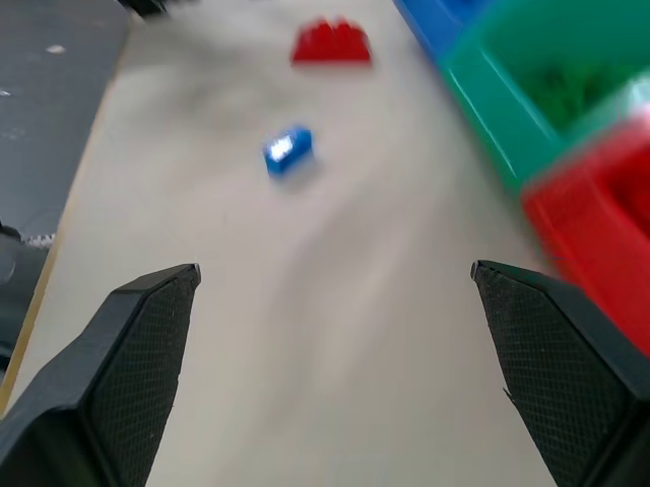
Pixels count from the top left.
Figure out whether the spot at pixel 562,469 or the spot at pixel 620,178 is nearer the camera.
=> spot at pixel 562,469
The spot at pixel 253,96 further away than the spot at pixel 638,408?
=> yep
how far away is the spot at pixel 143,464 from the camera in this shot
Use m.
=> 0.069
